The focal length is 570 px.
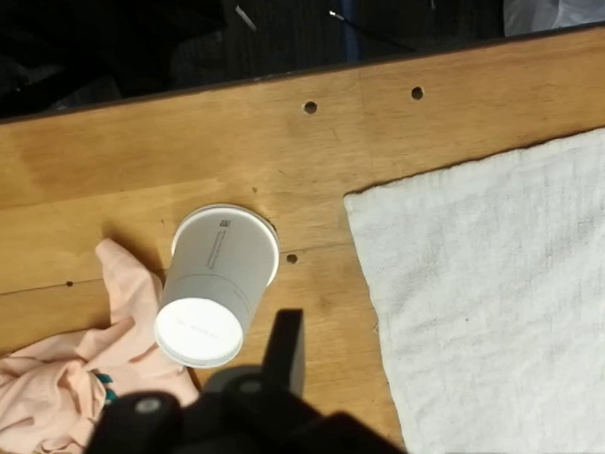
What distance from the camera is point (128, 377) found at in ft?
1.787

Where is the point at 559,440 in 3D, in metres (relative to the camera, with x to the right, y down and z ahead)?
(0.268, 0.222, 0.570)

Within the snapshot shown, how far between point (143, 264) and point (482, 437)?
1.247 ft

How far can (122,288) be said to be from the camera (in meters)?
0.487

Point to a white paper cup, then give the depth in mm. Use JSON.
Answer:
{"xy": [216, 279], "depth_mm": 403}

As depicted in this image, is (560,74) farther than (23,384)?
No

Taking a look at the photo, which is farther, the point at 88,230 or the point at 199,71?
the point at 199,71

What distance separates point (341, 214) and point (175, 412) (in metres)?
0.379

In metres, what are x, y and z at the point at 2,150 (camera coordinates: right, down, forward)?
(-0.232, -0.059, 0.472)

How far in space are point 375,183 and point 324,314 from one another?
0.449ft

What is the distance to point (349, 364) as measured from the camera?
1.797 feet

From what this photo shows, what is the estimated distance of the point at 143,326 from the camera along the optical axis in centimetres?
49.1

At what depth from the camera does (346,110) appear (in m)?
0.437

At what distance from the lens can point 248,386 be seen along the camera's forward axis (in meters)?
0.114

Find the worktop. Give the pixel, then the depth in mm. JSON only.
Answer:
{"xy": [310, 161], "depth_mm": 459}

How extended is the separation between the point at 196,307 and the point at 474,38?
1135 mm

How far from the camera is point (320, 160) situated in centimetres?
45.8

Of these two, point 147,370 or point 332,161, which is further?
point 147,370

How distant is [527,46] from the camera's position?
405 millimetres
